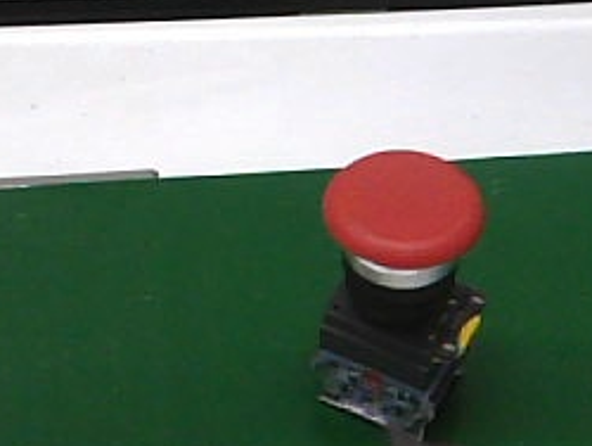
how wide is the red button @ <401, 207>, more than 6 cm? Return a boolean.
false
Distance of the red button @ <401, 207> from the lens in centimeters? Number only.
28
